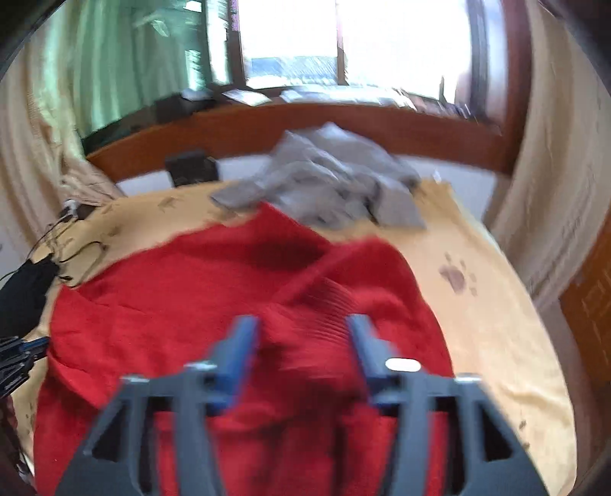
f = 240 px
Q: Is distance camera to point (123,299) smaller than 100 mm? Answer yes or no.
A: no
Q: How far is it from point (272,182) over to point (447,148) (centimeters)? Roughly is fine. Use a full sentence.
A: The estimated distance from point (447,148) to point (272,182) is 40 cm.
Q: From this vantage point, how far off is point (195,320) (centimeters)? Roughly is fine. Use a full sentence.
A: Point (195,320) sits 21 cm from the camera.
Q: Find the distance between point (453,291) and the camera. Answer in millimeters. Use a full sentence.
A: In camera coordinates, point (453,291) has a depth of 237 mm.
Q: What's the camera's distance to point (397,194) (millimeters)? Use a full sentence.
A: Along the camera's viewing axis, point (397,194) is 304 mm out.
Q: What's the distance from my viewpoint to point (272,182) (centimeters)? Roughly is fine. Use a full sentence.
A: In this image, the depth of point (272,182) is roughly 31 cm.
